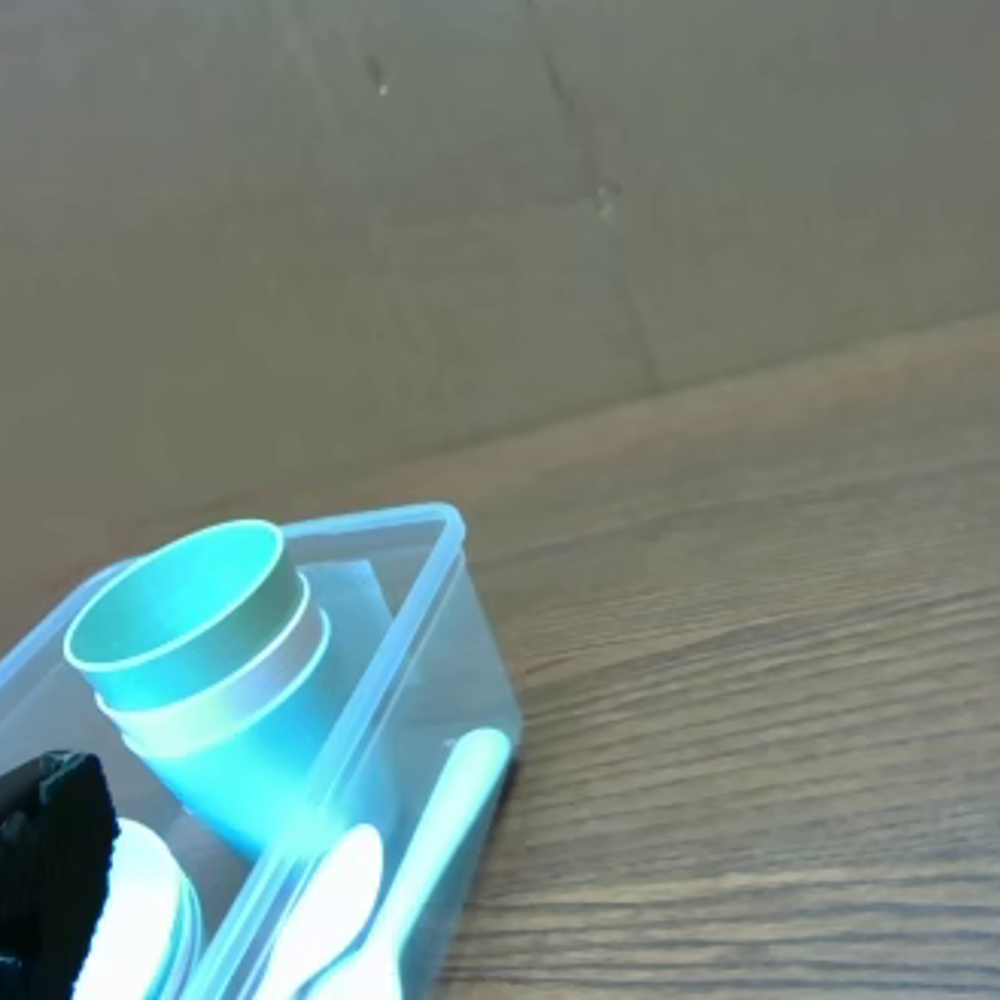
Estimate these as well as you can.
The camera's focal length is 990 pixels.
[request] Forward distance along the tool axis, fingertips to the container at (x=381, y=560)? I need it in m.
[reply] 0.253 m.
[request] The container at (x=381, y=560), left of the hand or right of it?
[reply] Left.
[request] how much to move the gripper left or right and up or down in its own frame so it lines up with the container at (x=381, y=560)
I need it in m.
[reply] Left by 0.072 m / down by 0.124 m.
